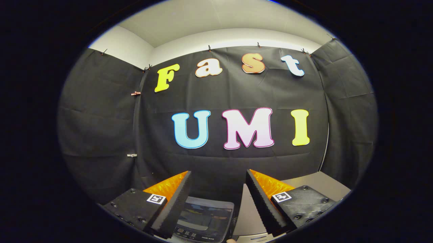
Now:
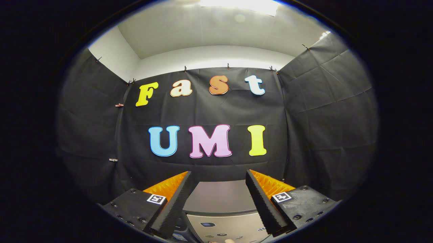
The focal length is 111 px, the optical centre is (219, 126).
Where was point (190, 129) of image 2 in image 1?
[224, 113]
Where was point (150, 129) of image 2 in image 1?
[174, 117]
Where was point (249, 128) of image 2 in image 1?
[292, 113]
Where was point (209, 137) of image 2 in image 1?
[248, 123]
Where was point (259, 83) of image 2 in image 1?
[296, 64]
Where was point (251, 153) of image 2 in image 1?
[294, 142]
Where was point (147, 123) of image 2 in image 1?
[170, 109]
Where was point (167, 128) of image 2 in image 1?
[195, 114]
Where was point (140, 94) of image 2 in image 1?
[159, 79]
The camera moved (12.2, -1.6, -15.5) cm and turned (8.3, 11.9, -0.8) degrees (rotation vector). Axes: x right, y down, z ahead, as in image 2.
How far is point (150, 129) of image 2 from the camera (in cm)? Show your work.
Match in image 1: (174, 117)
Lens distortion: too large to triangulate
Depth by eye ~ 90.8 cm
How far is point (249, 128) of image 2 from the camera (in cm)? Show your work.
Match in image 1: (292, 113)
Lens distortion: too large to triangulate
Depth by eye ~ 91.8 cm
